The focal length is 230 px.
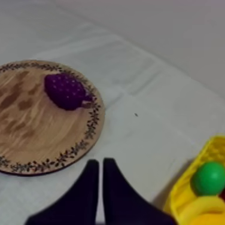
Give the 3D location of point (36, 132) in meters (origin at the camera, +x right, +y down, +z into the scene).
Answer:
(-0.142, 0.037, 0.416)

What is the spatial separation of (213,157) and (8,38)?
60.4cm

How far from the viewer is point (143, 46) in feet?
2.275

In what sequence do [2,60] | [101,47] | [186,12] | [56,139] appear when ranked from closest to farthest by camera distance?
[56,139] → [2,60] → [186,12] → [101,47]

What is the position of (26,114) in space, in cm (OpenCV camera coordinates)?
(-16.9, 0.4, 43.8)

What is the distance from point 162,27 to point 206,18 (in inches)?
5.29

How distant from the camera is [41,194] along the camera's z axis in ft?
1.127

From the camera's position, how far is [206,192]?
38.2 centimetres

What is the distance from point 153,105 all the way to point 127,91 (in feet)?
0.231

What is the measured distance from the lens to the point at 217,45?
0.567 m

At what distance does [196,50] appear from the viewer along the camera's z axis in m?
0.607

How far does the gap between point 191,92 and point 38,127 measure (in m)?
0.409

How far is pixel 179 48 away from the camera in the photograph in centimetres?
63.6

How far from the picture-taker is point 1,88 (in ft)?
1.537

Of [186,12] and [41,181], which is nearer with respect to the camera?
[41,181]

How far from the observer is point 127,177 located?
0.401 meters

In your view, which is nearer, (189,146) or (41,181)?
(41,181)

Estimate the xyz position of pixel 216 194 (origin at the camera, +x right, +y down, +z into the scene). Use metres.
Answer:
(0.193, 0.153, 0.383)

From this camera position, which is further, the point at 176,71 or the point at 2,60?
the point at 176,71

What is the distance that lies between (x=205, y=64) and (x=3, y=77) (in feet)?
1.720

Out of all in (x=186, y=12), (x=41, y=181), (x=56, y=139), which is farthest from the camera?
(x=186, y=12)

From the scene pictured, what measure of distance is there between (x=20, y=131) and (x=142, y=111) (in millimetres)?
262

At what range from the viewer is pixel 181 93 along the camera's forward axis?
0.593m
